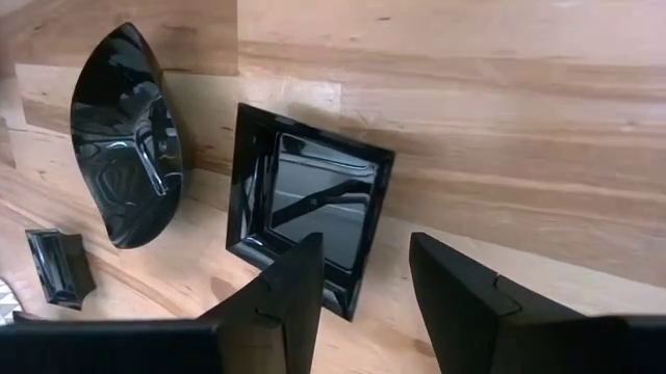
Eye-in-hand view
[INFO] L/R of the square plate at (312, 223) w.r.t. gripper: left
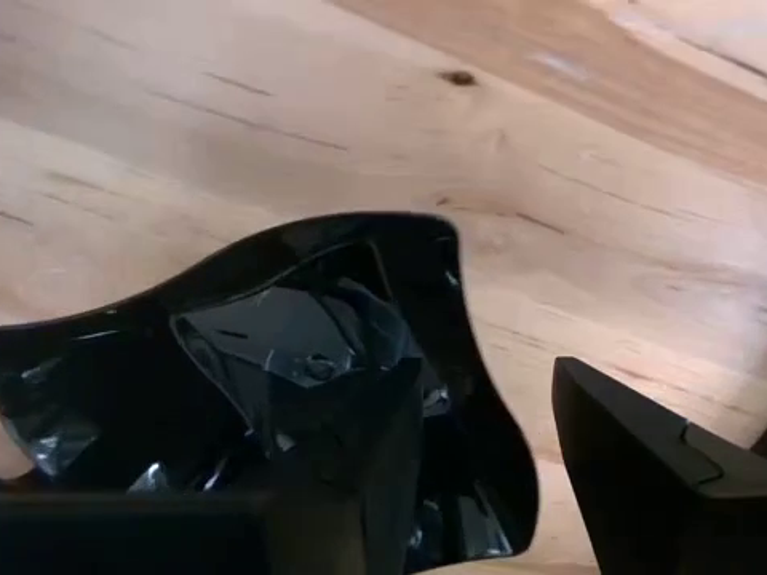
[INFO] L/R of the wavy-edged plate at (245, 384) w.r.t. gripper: left
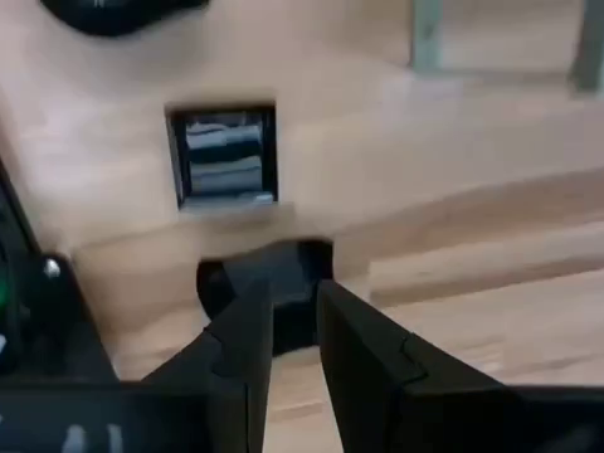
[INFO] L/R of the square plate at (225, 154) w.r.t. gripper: left
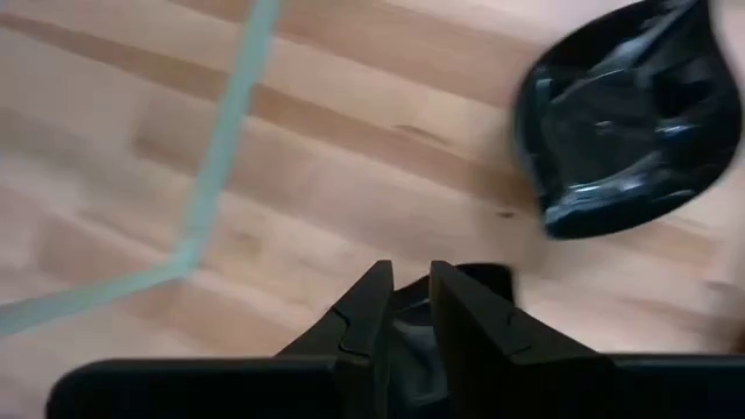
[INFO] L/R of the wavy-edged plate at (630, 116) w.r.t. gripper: right
